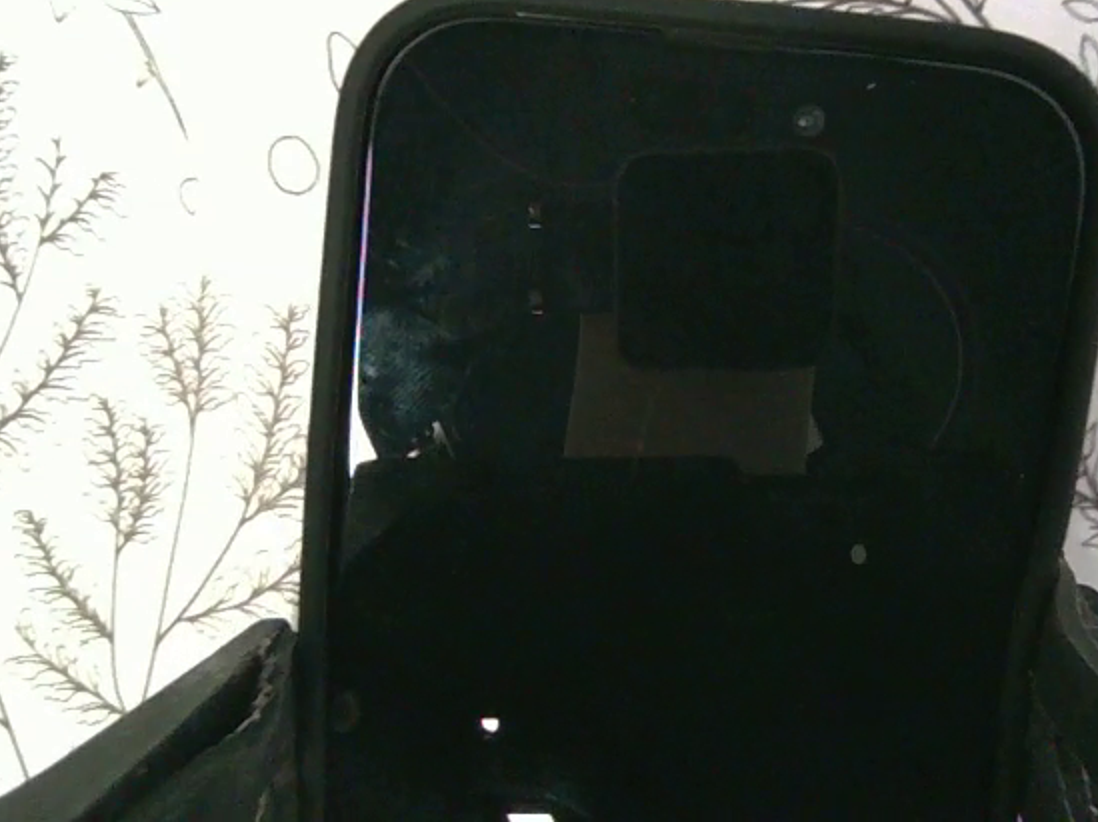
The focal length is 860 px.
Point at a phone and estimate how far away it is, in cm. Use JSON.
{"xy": [723, 223], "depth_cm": 8.2}
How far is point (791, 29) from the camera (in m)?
0.081
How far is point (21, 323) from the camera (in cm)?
9.4
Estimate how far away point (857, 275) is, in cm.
8.3
